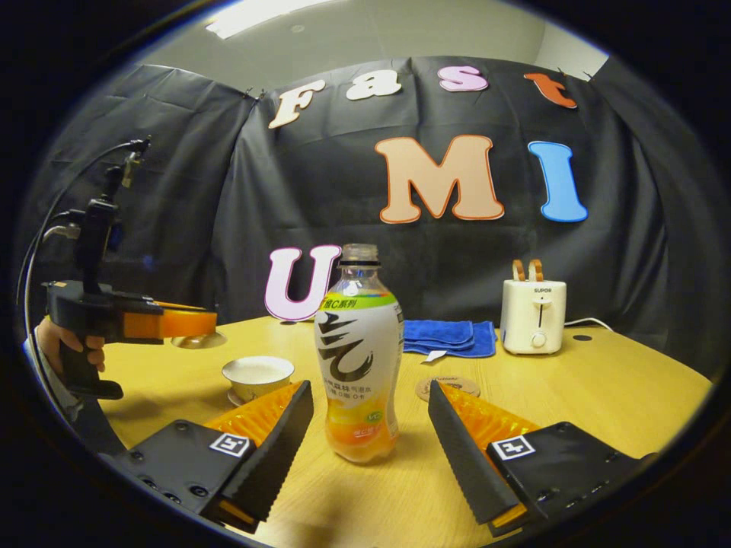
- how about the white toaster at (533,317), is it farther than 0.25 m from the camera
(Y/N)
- Y.
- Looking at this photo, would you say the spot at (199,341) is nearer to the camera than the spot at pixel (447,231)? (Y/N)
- Y.
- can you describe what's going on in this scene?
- a gripper with two black and orange fingers is reaching toward a bottle on a light wooden table, with a cup, a blue cloth and a toaster nearby. on the left, someone's hand is holding another gripper. black curtains hang behind the table with big colorful letters on them.
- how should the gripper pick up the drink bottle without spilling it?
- close the fingers gently around its middle and keep it upright, since it has no cap on.
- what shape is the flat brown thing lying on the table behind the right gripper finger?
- round, like a flat disc
